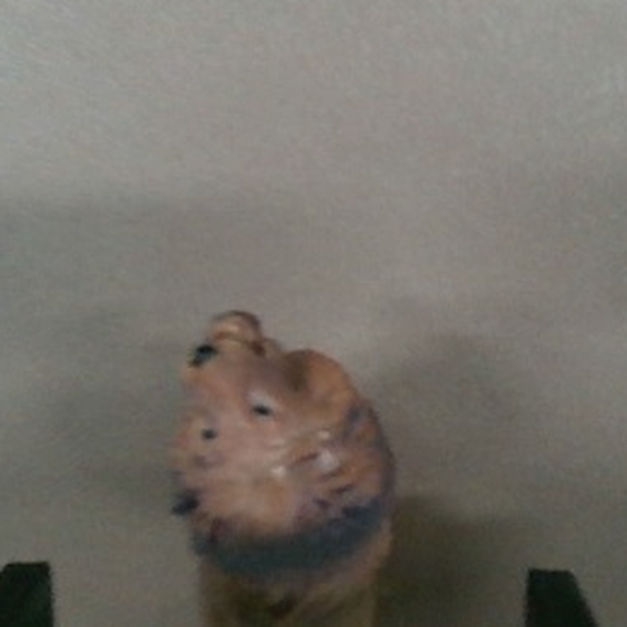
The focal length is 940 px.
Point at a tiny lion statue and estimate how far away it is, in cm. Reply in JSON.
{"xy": [284, 468], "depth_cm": 12.5}
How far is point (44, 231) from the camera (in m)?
0.192
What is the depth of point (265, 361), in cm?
13.3
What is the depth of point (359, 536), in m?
0.134
